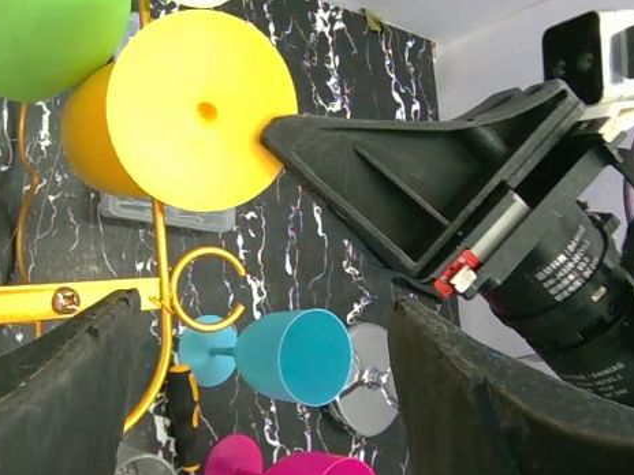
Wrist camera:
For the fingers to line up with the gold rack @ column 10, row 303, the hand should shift 83 mm left.
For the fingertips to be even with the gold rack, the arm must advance 24 mm.
